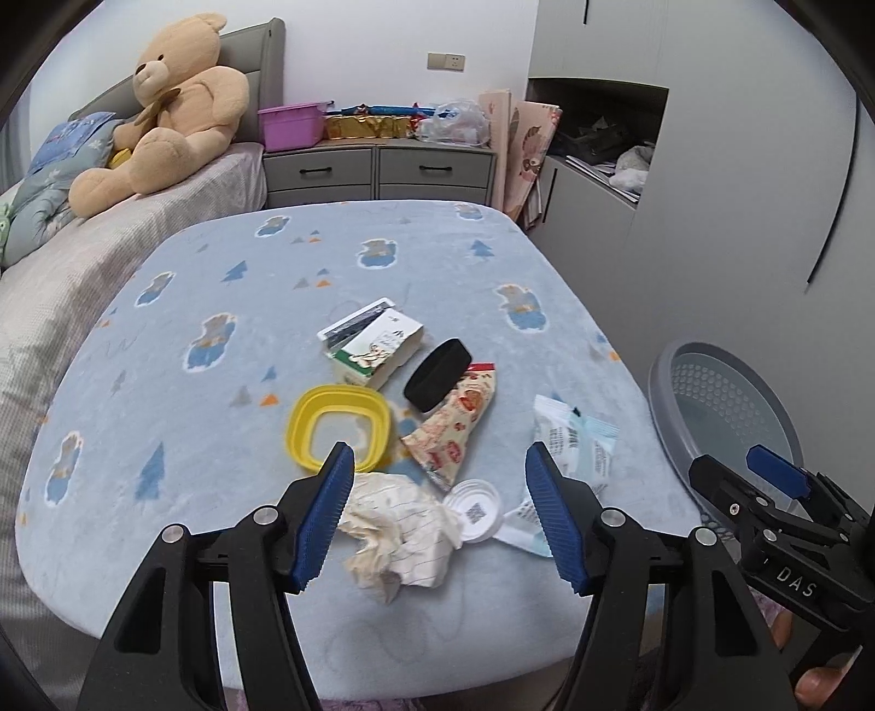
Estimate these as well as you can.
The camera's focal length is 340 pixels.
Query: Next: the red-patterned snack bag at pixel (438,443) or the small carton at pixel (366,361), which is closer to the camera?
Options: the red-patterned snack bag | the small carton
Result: the red-patterned snack bag
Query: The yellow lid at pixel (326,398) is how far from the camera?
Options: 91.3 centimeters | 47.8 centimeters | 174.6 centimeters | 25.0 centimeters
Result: 25.0 centimeters
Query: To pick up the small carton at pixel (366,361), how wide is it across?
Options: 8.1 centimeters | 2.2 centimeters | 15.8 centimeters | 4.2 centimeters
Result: 4.2 centimeters
